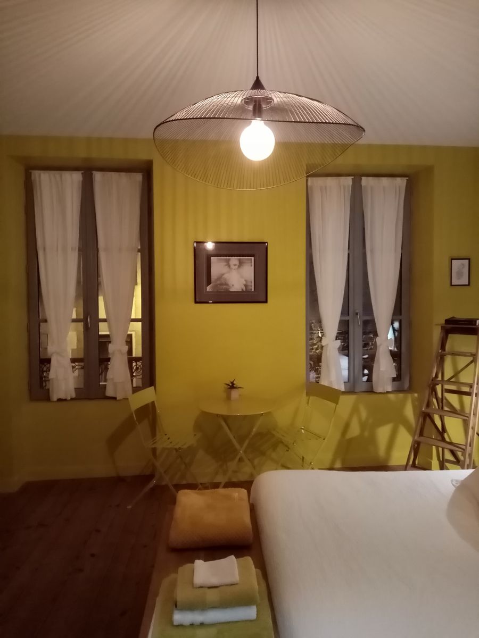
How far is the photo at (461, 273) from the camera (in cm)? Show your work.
Edges: (460, 257), (460, 286)
True size ~ 25.1 cm
Size in the image = 286 - 257 = 29 px
Focal length ~ 480 px
Distance from the camera = focal length * true size / size in the image = 480 * 25.1 / 29 = 415.4 cm
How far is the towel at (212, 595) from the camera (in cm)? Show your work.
Edges: (175, 589), (257, 581)
True size ~ 27.0 cm
Size in the image = sqrt((257 - 175)**2 + (589 - 581)**2) = 82 px
Distance from the camera = focal length * true size / size in the image = 480 * 27.0 / 82 = 158.0 cm
